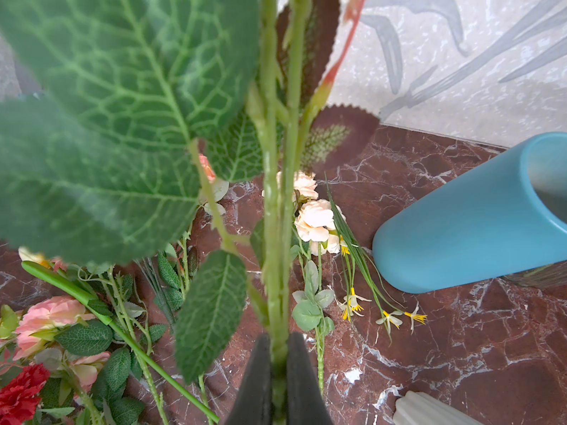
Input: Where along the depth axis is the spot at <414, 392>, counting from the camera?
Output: 28.4 cm
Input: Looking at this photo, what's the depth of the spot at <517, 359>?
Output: 30.8 cm
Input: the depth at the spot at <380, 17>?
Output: 31.0 cm
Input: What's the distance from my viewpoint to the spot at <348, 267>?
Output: 33.8 cm
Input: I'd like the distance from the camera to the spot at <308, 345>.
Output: 31.0 cm
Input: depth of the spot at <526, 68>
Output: 32.5 cm
